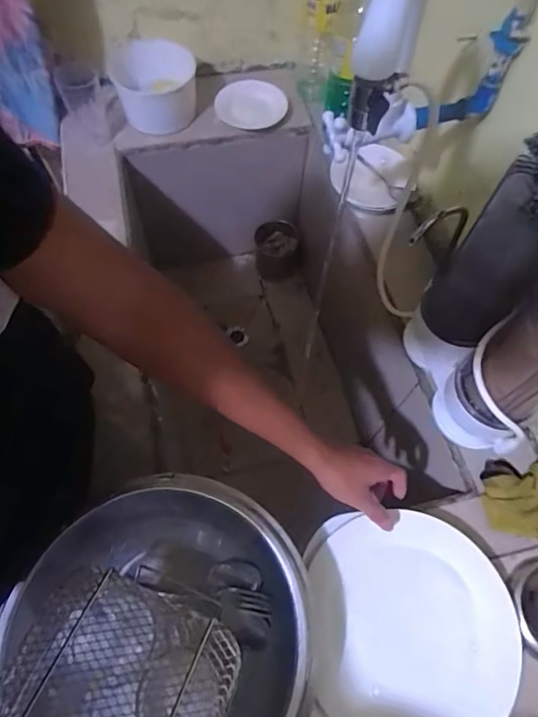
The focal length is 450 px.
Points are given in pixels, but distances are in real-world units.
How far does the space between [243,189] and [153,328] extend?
0.852 m

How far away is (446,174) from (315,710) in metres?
0.740

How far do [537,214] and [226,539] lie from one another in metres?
0.451

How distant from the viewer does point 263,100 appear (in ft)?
3.137

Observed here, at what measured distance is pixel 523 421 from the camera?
21.92 inches

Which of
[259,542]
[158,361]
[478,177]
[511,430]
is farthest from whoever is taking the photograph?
[478,177]

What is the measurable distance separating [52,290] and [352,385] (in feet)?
2.316

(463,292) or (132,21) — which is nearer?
(463,292)

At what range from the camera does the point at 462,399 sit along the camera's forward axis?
0.592 m

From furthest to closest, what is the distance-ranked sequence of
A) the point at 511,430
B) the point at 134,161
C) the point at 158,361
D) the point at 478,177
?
1. the point at 134,161
2. the point at 478,177
3. the point at 511,430
4. the point at 158,361

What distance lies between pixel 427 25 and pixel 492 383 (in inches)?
18.68

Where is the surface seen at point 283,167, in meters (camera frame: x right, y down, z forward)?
(0.034, -0.438, 1.037)

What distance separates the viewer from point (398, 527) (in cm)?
56.4

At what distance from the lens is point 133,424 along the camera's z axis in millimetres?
656

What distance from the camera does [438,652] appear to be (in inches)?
20.41

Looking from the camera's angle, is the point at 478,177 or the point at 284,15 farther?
the point at 284,15

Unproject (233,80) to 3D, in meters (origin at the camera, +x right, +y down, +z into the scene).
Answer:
(-0.079, -0.622, 1.011)

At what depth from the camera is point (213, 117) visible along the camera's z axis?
3.030 ft

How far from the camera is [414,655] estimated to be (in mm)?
516

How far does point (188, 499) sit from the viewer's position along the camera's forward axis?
0.511 metres

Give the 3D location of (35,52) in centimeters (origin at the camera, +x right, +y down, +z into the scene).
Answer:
(-42.1, -55.2, 81.7)

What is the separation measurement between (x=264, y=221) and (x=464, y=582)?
92.7 centimetres

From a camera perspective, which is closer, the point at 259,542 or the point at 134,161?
the point at 259,542
